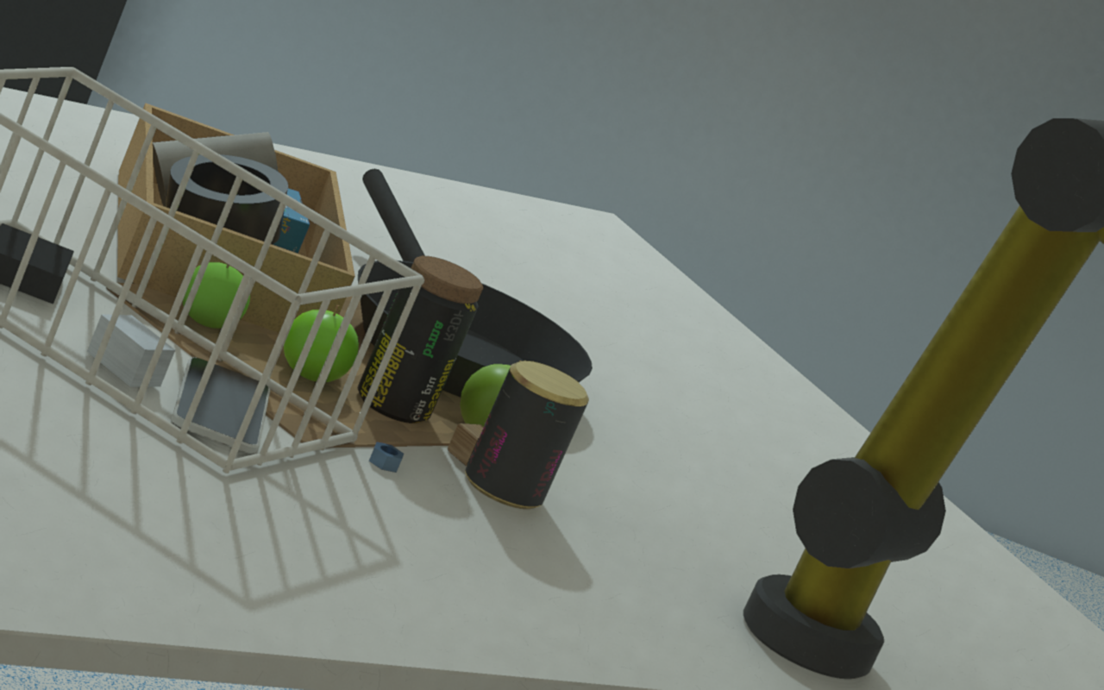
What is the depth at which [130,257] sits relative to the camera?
2958mm

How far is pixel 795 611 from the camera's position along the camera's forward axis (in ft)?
9.145

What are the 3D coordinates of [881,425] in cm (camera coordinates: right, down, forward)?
(27.5, 6.7, 275.1)

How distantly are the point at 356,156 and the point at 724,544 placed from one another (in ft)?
9.148

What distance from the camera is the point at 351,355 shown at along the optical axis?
290.4 centimetres

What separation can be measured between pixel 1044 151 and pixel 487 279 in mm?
911

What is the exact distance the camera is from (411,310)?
288.3 cm

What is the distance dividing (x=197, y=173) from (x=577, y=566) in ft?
1.840

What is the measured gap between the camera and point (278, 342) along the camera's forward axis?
8.569ft

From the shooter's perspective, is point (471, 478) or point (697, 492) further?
point (697, 492)

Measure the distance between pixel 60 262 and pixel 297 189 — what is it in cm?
44.7

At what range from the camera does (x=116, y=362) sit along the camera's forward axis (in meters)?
2.744

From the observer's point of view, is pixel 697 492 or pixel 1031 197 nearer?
pixel 1031 197

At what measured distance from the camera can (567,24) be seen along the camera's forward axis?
18.380ft

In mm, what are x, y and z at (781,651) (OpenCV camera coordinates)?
(193, 258, 2775)

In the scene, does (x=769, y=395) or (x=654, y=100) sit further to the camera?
(x=654, y=100)

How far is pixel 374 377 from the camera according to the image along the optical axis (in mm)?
2908
